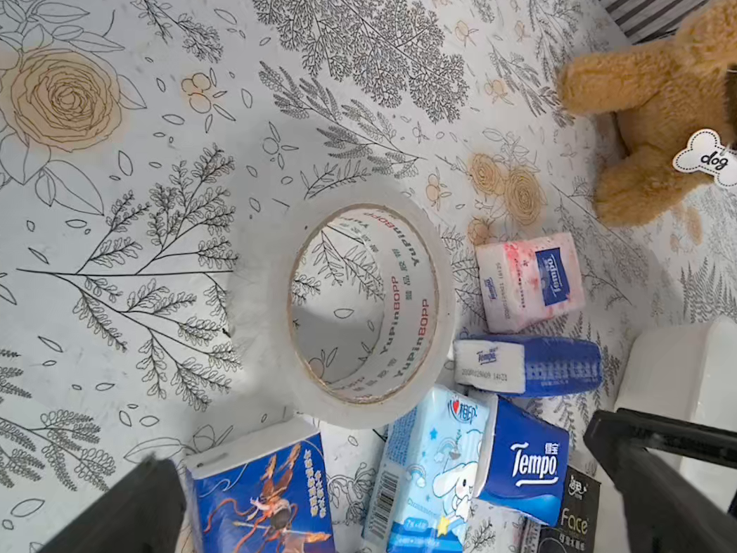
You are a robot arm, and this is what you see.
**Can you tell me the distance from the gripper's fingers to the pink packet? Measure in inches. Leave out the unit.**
8.7

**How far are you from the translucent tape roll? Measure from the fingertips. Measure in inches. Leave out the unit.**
6.1

